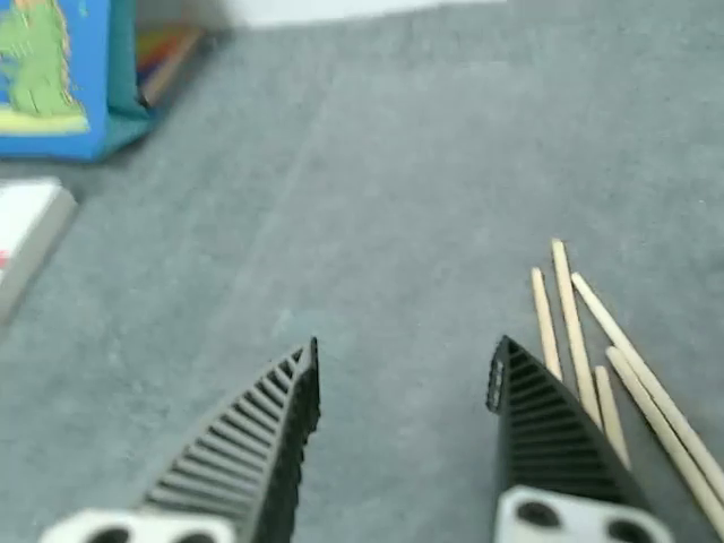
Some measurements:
Please tell me the depth of the blue box located at (55, 68) as seen from the camera.
36.5 centimetres
What depth does the camera see pixel (74, 304) at?
31.2 centimetres
Tell me whether pixel (151, 439) is closer to the camera than pixel (256, 286). True or false?
True
Of the two, pixel (128, 441) and pixel (481, 149), which one is farther back?
Pixel (481, 149)
